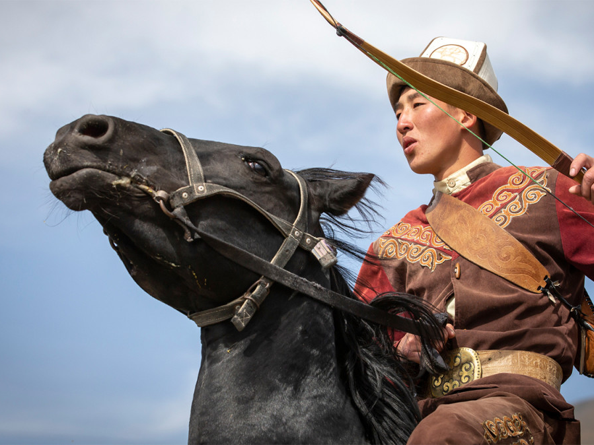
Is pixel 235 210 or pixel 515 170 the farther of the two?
pixel 515 170

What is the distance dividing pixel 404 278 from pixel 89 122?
2.23 m

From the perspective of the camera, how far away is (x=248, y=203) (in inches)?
112

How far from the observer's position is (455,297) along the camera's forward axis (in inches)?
141

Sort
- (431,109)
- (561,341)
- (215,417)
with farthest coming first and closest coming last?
(431,109) → (561,341) → (215,417)

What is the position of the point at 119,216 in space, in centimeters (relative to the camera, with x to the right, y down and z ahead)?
(-69, -2, 262)

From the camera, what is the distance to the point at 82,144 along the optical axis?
8.42 ft

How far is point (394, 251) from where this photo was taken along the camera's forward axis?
4.16 meters

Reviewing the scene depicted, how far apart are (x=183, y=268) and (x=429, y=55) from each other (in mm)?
2564

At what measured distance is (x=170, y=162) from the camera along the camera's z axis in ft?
9.03

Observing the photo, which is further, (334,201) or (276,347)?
(334,201)

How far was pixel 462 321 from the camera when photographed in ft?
11.6

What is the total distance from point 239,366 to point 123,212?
0.78m

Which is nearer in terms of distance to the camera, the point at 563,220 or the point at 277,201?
the point at 277,201

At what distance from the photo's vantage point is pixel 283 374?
2.78m

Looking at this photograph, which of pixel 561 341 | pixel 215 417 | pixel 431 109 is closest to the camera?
pixel 215 417

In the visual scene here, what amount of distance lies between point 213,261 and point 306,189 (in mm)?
710

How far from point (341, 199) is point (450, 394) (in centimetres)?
111

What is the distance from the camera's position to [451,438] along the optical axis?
2578mm

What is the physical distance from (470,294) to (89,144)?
2079 mm

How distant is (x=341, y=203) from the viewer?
11.2ft

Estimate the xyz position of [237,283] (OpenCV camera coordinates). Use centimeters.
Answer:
(-25, 25, 280)

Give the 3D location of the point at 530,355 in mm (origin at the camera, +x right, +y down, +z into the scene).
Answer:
(1157, 661, 3295)
